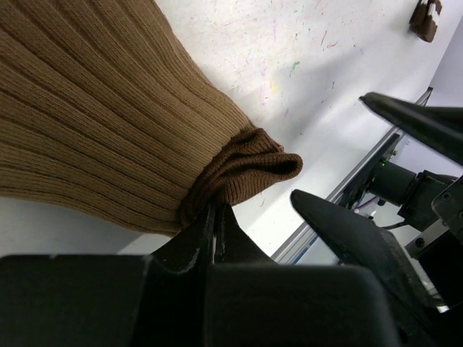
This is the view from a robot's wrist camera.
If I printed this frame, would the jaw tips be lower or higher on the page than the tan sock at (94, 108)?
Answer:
lower
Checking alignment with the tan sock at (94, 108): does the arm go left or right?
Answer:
left
